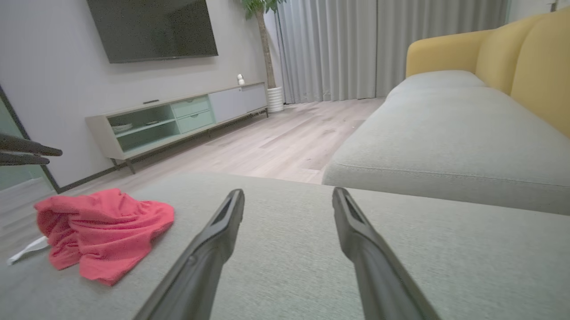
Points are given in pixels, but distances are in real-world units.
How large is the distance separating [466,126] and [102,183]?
91.06 inches

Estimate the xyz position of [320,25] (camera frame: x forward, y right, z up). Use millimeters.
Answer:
(3320, 542, 2351)

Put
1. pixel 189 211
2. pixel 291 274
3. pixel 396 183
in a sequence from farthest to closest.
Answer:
pixel 396 183, pixel 189 211, pixel 291 274

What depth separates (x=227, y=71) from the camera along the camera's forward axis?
9.631ft

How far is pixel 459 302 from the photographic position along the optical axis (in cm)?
16.7

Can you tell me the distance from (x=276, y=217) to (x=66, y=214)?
30.2cm

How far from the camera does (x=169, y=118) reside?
207.4 centimetres

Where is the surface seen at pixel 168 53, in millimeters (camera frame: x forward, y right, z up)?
(2189, -1182, 1270)

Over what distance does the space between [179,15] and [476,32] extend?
291.2 centimetres

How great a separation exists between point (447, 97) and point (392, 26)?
273.9cm

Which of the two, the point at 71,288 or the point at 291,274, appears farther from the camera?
the point at 71,288

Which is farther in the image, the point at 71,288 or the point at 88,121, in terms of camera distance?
the point at 88,121

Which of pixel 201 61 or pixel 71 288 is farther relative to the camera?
pixel 201 61

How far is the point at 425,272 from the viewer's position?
7.73 inches

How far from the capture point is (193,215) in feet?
1.17

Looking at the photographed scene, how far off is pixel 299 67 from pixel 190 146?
2488 mm

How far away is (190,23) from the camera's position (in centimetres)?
234.2

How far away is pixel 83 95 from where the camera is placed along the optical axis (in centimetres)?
174.3

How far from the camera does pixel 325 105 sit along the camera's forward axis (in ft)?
11.38

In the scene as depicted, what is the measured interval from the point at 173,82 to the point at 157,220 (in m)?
2.51

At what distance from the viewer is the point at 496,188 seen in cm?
39.9

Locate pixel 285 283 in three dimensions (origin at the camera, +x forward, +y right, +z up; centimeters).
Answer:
(20.9, 0.1, -10.1)

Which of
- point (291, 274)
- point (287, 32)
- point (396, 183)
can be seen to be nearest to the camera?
point (291, 274)
